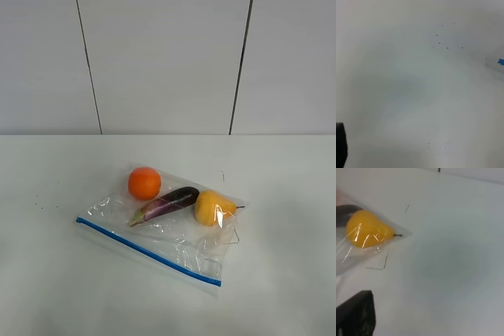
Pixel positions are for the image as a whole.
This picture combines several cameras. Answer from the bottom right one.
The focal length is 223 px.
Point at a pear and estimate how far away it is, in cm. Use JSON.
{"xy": [364, 229], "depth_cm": 46.9}
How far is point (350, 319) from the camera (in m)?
0.10
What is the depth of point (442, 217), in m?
0.57
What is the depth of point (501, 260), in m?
0.50
